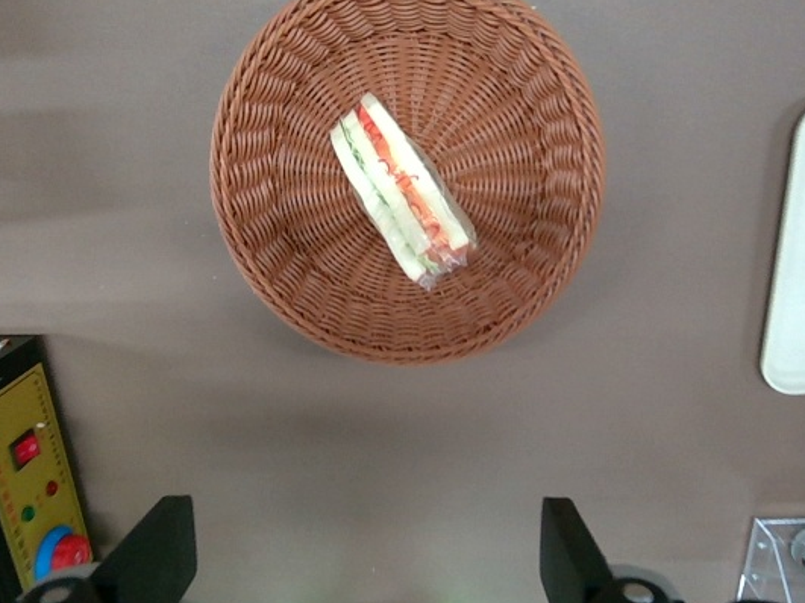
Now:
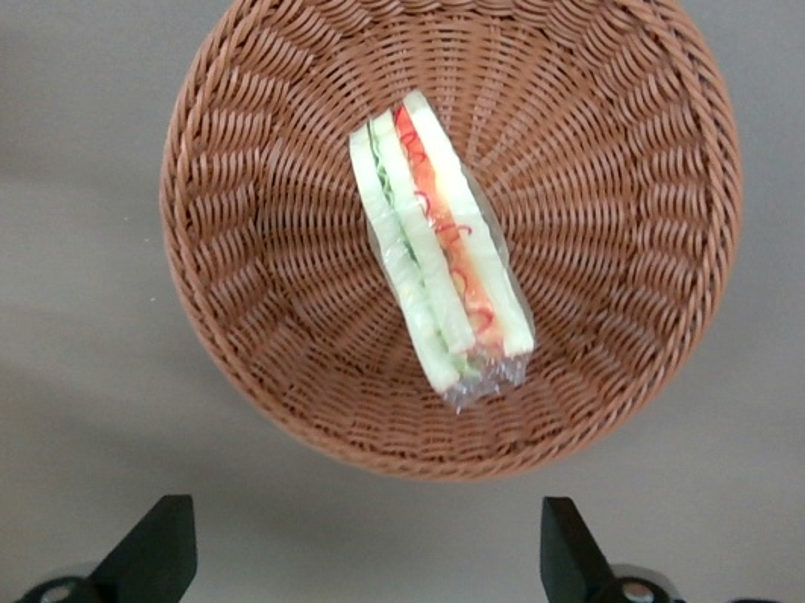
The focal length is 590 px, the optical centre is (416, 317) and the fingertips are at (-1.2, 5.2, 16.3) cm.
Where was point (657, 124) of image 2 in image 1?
[536, 83]
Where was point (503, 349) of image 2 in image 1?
[450, 246]
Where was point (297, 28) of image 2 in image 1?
[282, 67]
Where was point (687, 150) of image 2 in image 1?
[558, 96]
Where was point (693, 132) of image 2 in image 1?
[557, 84]
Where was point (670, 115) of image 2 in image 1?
[541, 75]
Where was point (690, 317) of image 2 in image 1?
[585, 211]
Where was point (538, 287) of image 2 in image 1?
[483, 212]
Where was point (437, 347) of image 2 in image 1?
[408, 253]
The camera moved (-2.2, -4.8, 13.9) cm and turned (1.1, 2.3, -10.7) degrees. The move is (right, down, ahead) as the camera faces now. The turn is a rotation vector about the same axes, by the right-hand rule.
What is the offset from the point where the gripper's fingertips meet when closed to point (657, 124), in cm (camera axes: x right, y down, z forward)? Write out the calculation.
Match in image 1: (536, 83)
Lens distortion: small
Without the rotation = (536, 83) rotated by (-1.1, -2.3, 10.7) degrees = (550, 122)
Parallax in x = 550 - 657 = -107 px
Pixels from centre = 550 - 416 = 134 px
Depth = (focal length × move right - pixels from centre × move ahead) / parallax = (590 × (-2.2) - 134 × 13.9) / (-107) = (-1298 - 1862.6) / (-107) = -3160.6 / (-107) = 29.5 cm
Right of the camera = (x - centre x) × depth / focal length = (657 - 416) × 29.5 / 590 = 12.1 cm
Down from the camera = (y - centre y) × depth / focal length = (124 - 317) × 29.5 / 590 = -9.7 cm
Offset = (right, down, depth) - fingertips = (12.1, -9.7, 29.5) - (-1.2, 5.2, 16.3) = (13.3, -14.9, 13.2) cm
Would closing now pinch that exact spot? no
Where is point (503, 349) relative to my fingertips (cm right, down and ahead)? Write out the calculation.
Match in image 1: (450, 246)
Lens distortion: small
Without the rotation = (450, 246) rotated by (-1.1, -2.3, 10.7) degrees = (438, 263)
Parallax in y = 263 - 349 = -86 px
Pixels from centre = 263 - 317 = -54 px
Depth = (focal length × move down - pixels from centre × move ahead) / parallax = (590 × (-4.8) - (-54) × 13.9) / (-86) = (-2832 - (-750.6)) / (-86) = -2081.4 / (-86) = 24.2 cm
Right of the camera = (x - centre x) × depth / focal length = (503 - 416) × 24.2 / 590 = 3.6 cm
Down from the camera = (y - centre y) × depth / focal length = (349 - 317) × 24.2 / 590 = 1.3 cm
Offset = (right, down, depth) - fingertips = (3.6, 1.3, 24.2) - (-1.2, 5.2, 16.3) = (4.8, -3.9, 7.9) cm
Would closing now pinch that exact spot? no
